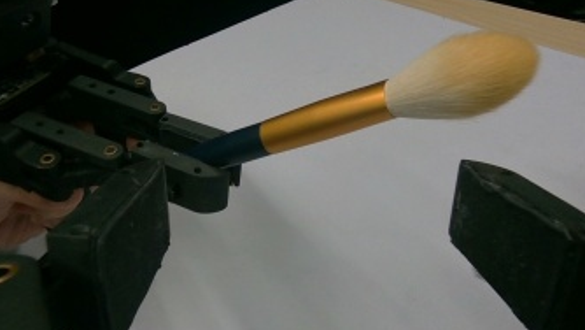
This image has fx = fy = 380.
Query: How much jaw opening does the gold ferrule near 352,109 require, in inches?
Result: About 0.4 inches.
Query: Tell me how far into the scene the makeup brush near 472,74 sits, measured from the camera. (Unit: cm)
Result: About 9.0 centimeters from the camera.
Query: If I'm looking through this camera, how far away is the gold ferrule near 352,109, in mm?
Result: Around 114 millimeters.
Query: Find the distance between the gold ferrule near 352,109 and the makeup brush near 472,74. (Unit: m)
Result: It comes to 0.034 meters.
